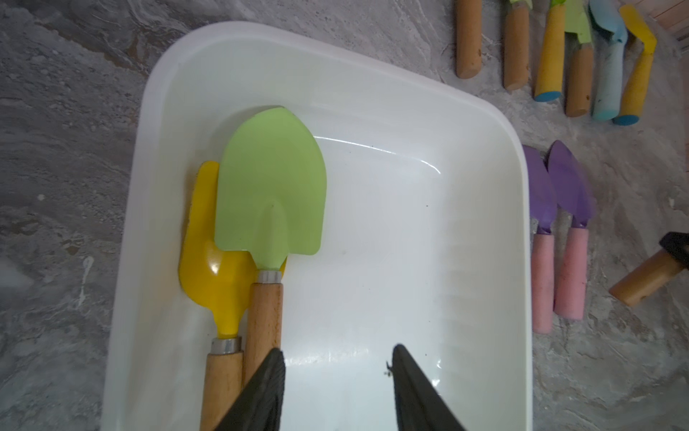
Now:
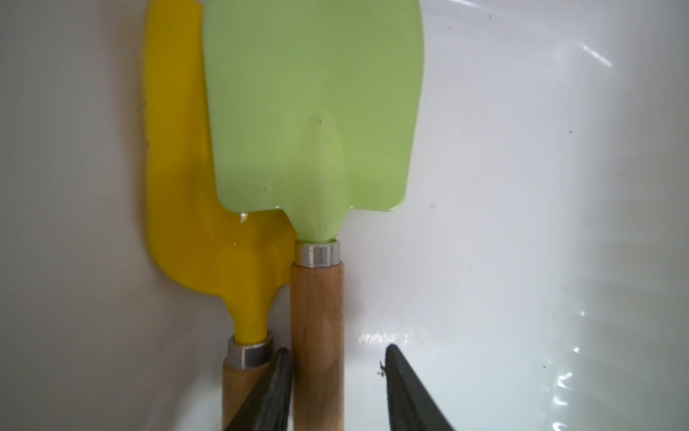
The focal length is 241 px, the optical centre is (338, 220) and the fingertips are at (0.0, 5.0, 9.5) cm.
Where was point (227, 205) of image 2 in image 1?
[219, 246]
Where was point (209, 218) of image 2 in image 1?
[210, 260]
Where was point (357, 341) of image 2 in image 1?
[294, 338]
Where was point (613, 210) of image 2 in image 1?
[452, 251]
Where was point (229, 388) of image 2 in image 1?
[211, 367]
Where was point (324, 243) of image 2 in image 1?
[272, 270]
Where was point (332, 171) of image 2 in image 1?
[278, 232]
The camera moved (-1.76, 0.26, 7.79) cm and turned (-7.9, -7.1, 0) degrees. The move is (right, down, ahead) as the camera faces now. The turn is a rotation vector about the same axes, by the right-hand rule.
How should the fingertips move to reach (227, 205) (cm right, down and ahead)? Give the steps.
In image 1: (219, 246)
Lens distortion: small
With the camera's turn undone = (219, 246) rotated by (7.9, 7.1, 0) degrees = (255, 212)
Parallax in x = 255 − 227 = 28 px
Pixels from centre = 255 − 338 = -83 px
Depth = (focal length × move right − pixels from centre × move ahead) / parallax = (241 × (-1.76) − (-83) × 7.79) / 28 = (-424.16 − (-646.57)) / 28 = 222.41 / 28 = 7.9 cm
Right of the camera = (x − centre x) × depth / focal length = (227 − 338) × 7.9 / 241 = -3.6 cm
Down from the camera = (y − centre y) × depth / focal length = (205 − 220) × 7.9 / 241 = -0.5 cm
Offset = (right, down, depth) − fingertips = (-3.6, -0.5, 7.9) − (0.0, 5.0, 9.5) = (-3.6, -5.5, -1.6) cm
If I closed now, would that point be between the fingertips? no
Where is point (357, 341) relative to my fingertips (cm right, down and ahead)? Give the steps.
In image 1: (294, 338)
Lens distortion: small, but non-square pixels can throw off triangulation
Depth ≈ 11.7 cm
Right of the camera ≈ 0.9 cm
Down from the camera ≈ 5.5 cm
Offset = (right, down, depth) − fingertips = (0.9, 5.5, 11.7) − (0.0, 5.0, 9.5) = (0.9, 0.5, 2.2) cm
If I closed now, would that point be between the fingertips? no
